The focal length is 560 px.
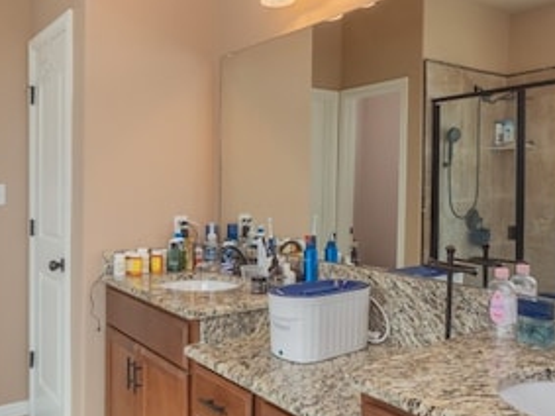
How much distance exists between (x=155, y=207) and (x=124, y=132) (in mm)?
371

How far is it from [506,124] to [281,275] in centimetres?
109

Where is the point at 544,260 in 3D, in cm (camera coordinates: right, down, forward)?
(72, 14, 146)

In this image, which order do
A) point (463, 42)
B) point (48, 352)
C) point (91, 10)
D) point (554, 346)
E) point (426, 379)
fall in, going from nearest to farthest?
point (426, 379), point (554, 346), point (463, 42), point (91, 10), point (48, 352)

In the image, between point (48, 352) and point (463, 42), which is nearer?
point (463, 42)

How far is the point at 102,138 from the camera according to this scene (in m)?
2.51

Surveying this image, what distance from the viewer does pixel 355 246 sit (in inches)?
80.0

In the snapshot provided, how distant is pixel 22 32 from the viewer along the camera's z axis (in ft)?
10.3

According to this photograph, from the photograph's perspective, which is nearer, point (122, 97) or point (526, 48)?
point (526, 48)

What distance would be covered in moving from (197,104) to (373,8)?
1.16m

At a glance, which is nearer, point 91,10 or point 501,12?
point 501,12

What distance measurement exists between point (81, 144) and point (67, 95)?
28cm

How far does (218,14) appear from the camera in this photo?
2.79 metres

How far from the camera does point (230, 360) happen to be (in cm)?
168

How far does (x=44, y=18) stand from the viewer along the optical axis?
295 centimetres

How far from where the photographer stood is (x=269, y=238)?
246 centimetres

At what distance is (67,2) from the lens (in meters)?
2.63

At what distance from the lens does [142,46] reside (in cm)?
260

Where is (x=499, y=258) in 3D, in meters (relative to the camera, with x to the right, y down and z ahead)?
(0.63, 0.14, 1.55)

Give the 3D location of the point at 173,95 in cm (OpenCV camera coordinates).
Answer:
(-49, -54, 271)

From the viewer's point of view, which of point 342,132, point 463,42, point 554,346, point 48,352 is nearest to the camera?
point 554,346

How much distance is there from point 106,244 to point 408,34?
1.58 m

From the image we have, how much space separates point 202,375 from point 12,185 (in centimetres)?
189
